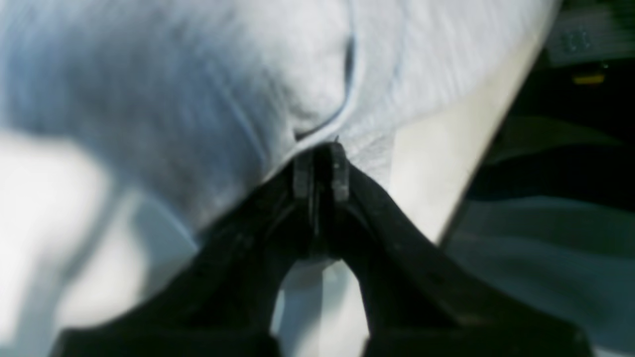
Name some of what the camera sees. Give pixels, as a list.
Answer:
- t-shirt [198, 98]

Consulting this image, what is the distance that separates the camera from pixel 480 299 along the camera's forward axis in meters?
0.05

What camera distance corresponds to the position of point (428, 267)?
0.06 m
